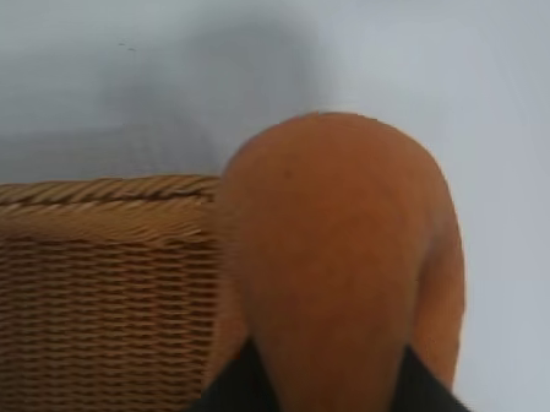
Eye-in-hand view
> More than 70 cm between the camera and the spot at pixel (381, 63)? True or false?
false
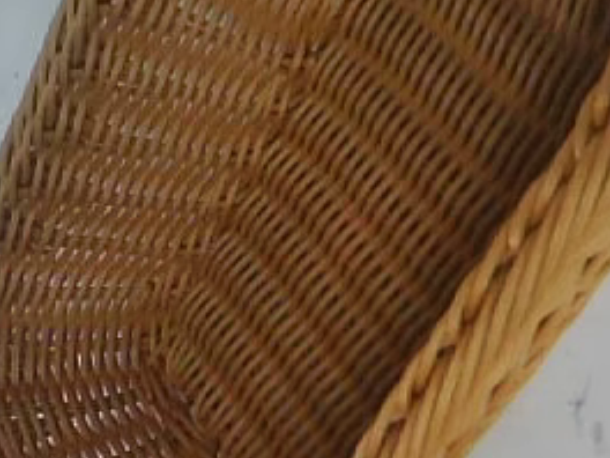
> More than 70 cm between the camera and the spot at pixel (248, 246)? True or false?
false
